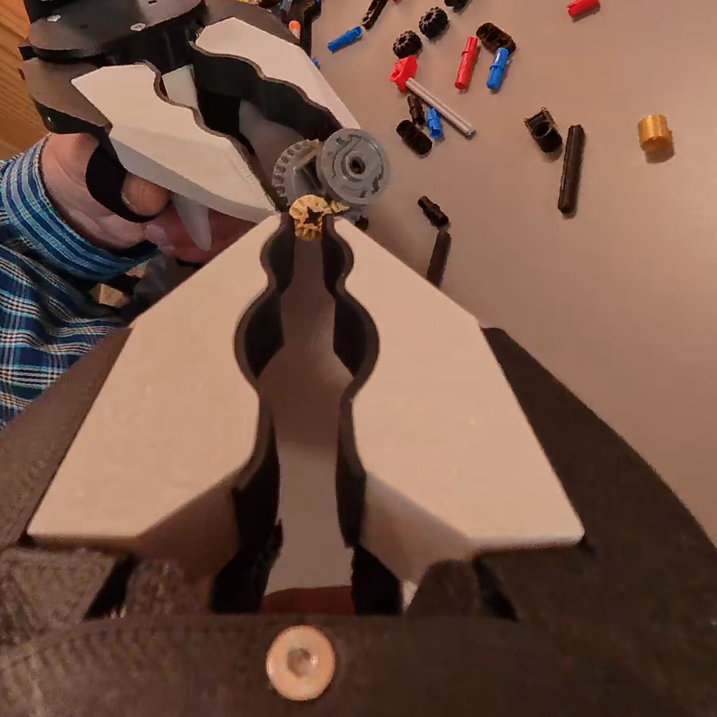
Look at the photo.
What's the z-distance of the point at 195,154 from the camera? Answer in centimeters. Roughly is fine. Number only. 15
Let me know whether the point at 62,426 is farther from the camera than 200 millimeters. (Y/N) N
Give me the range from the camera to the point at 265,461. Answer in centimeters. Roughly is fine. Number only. 8
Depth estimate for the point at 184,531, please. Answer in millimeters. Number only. 67
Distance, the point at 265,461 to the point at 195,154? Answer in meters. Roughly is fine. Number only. 0.11
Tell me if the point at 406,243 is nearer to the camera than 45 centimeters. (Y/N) Y
